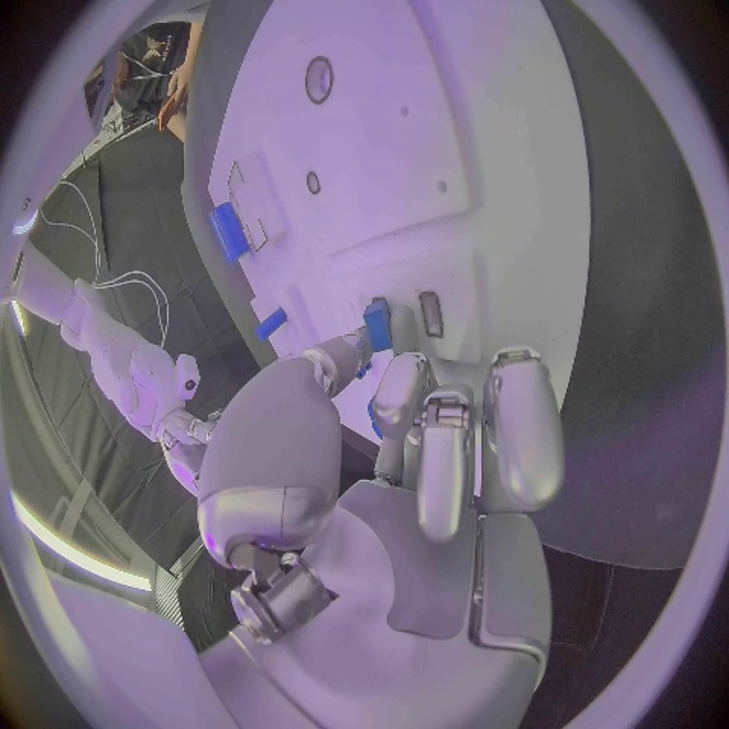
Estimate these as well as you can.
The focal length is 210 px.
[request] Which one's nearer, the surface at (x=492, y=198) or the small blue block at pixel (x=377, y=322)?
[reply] surface at (x=492, y=198)
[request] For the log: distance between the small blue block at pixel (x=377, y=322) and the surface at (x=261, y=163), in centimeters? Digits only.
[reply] 15.1
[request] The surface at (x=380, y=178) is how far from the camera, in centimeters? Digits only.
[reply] 8.5
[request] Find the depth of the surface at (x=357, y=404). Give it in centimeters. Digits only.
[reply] 27.4
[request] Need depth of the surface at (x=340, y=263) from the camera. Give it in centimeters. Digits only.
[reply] 14.5
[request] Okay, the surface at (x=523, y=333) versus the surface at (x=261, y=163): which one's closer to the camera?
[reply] surface at (x=523, y=333)
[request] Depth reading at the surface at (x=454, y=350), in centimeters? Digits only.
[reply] 11.4
